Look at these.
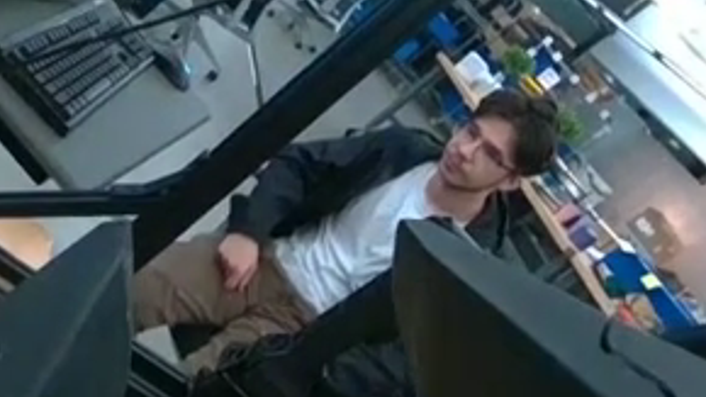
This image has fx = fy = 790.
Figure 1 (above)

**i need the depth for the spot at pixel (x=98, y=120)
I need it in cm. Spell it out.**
One hundred ten centimetres.

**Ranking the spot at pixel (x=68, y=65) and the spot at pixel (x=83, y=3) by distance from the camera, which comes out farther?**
The spot at pixel (x=83, y=3).

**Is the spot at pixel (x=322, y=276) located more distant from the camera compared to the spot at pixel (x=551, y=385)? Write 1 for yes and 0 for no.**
1

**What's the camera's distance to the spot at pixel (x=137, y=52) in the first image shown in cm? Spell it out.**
One hundred thirty-two centimetres.

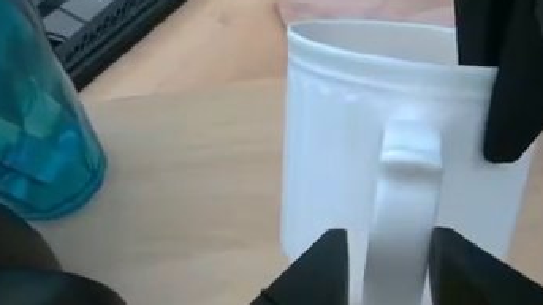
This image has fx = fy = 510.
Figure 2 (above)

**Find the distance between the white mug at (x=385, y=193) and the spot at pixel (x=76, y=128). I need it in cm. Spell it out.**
Twenty-one centimetres.

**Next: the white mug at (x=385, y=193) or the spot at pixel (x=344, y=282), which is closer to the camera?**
The spot at pixel (x=344, y=282).

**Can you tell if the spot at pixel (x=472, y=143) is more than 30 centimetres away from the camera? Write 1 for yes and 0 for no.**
0

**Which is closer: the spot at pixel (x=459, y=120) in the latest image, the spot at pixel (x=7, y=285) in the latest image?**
The spot at pixel (x=459, y=120) in the latest image.

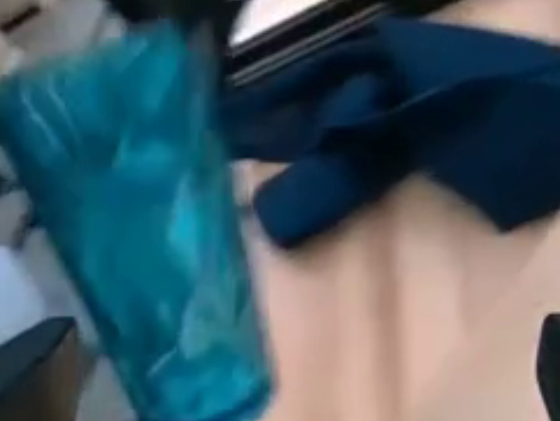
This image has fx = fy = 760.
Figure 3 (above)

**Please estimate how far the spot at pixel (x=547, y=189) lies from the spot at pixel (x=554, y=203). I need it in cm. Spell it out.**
One centimetre.

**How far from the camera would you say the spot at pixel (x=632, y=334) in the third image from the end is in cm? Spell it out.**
Eight centimetres.

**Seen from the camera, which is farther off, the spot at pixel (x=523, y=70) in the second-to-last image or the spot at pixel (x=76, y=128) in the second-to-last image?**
The spot at pixel (x=76, y=128) in the second-to-last image.

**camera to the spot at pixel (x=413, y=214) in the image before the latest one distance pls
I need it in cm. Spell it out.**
Eleven centimetres.

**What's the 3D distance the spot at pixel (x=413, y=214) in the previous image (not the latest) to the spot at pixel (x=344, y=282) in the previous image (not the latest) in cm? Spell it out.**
Three centimetres.

